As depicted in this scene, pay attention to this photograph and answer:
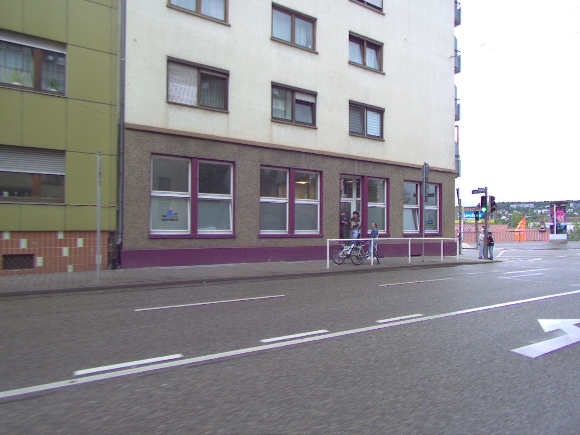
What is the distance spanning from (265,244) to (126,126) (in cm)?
627

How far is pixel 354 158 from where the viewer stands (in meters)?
16.3

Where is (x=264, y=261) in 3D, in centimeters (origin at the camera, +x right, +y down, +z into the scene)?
(-93, 155, 1288)

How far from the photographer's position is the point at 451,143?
2022 centimetres

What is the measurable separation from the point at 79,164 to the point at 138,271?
11.8 ft

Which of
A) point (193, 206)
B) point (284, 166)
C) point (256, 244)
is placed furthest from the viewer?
point (284, 166)

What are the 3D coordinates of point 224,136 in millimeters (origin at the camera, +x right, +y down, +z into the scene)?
(-2395, -2829, 12909)

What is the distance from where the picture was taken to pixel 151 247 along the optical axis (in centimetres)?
1154

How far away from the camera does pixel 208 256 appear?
12546 millimetres

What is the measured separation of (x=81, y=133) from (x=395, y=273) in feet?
34.2

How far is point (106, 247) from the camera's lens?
1098 cm

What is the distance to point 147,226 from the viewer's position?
11.6 m

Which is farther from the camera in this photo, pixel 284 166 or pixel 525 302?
pixel 284 166

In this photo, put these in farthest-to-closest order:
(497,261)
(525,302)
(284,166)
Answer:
(497,261) → (284,166) → (525,302)

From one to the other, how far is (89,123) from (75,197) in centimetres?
218

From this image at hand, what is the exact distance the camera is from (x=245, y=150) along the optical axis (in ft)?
44.0

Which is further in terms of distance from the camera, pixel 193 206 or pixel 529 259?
pixel 529 259

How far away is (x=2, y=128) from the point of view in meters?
9.49

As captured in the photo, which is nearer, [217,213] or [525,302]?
[525,302]

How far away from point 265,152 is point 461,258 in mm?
10183

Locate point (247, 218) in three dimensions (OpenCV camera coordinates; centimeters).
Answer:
(-161, 4, 1346)

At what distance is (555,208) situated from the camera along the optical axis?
3183 cm

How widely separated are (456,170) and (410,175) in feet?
17.0
